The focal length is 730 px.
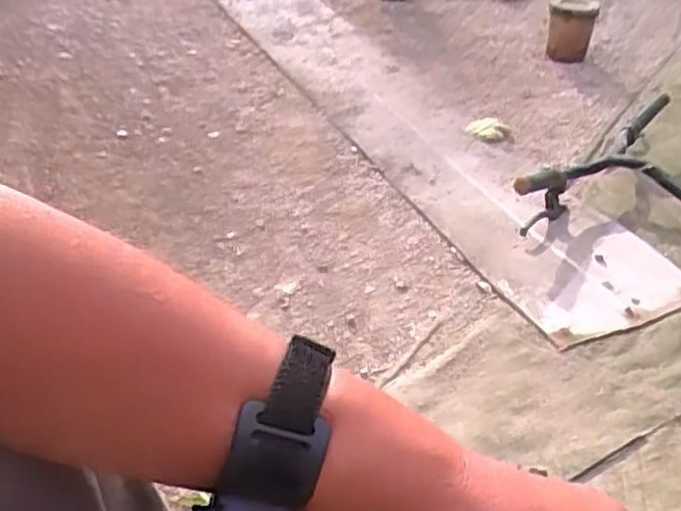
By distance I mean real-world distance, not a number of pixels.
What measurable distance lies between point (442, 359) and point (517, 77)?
2.373 feet

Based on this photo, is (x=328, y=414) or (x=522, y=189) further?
(x=522, y=189)

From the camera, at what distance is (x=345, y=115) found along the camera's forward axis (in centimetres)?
139.0

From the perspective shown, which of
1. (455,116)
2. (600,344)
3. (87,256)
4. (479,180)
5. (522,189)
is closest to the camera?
(87,256)

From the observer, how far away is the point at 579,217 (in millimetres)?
1177

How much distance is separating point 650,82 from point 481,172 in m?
0.523

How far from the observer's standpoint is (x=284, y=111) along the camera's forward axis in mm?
1414

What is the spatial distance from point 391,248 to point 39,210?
89.6 cm

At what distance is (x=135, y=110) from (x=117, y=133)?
6.1cm

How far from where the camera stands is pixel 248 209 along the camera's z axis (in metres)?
1.249

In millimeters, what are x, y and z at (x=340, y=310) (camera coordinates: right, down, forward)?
(0, 82, 1084)

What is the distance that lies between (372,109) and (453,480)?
3.892 ft

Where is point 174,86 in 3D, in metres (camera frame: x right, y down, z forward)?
(-0.382, -0.390, 1.690)

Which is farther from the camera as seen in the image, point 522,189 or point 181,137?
point 181,137

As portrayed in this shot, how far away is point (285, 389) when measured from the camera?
28.3cm

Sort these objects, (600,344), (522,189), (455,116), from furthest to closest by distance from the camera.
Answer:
(455,116) → (522,189) → (600,344)

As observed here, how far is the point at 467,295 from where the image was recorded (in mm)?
1078

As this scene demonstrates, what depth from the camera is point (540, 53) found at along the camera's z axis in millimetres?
1559

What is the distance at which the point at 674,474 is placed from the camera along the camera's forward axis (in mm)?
841

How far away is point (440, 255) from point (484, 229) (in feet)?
0.306

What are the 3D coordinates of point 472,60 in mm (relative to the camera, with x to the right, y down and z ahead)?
(267, -394, 1473)

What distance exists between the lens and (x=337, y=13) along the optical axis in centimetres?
143.5

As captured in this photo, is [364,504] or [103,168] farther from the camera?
[103,168]
